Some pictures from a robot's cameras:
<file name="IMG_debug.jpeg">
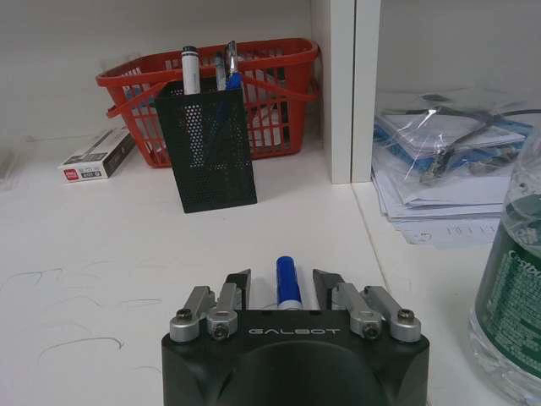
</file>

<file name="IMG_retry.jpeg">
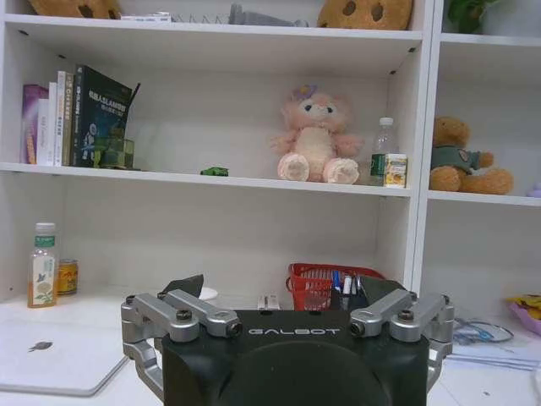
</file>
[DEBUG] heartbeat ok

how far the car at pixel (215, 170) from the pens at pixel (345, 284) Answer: The segment joining the car at pixel (215, 170) and the pens at pixel (345, 284) has a length of 0.405 m.
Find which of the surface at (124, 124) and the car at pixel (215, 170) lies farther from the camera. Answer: Of the surface at (124, 124) and the car at pixel (215, 170), the more distant from the viewpoint is the surface at (124, 124).
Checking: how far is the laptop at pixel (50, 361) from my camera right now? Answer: As far as I can tell, the laptop at pixel (50, 361) is 0.548 m from the camera.
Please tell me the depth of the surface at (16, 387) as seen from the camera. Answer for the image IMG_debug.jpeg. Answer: The depth of the surface at (16, 387) is 0.185 m.
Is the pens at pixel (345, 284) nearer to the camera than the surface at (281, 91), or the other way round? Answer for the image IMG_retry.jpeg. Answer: In the comparison between the surface at (281, 91) and the pens at pixel (345, 284), the closer to the camera is the pens at pixel (345, 284).
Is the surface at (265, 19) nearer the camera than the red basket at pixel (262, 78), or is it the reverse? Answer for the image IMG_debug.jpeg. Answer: The nearer to the camera, of the surface at (265, 19) and the red basket at pixel (262, 78), is the red basket at pixel (262, 78).
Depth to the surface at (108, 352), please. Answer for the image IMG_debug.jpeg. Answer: Relative to the camera, the surface at (108, 352) sits at a depth of 0.197 m.
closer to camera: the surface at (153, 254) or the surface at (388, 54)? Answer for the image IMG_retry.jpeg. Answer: Between the surface at (388, 54) and the surface at (153, 254), the nearer to the camera turns out to be the surface at (388, 54).
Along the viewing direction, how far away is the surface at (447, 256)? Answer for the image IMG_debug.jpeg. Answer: Measured from the camera, the surface at (447, 256) is 0.234 m away.
